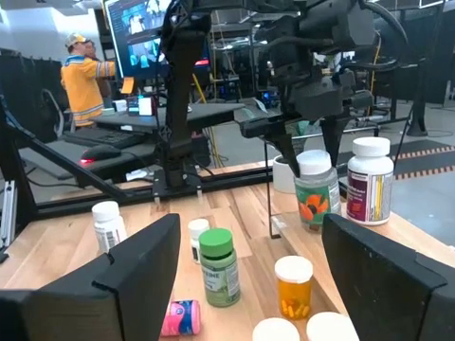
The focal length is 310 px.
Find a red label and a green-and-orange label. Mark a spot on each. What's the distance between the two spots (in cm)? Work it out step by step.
Red label: at (369, 186), depth: about 45.5 cm
Green-and-orange label: at (314, 201), depth: about 44.7 cm
Gap across the image: about 8.7 cm
Depth gap = 45.5 - 44.7 = 0.8 cm
Straight-line distance = sqrt(gap across the image^2 + depth gap^2) = sqrt(8.7^2 + 0.8^2) = 8.7 cm
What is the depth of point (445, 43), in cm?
341.4
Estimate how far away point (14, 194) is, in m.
0.694
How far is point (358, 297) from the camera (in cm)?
8.4
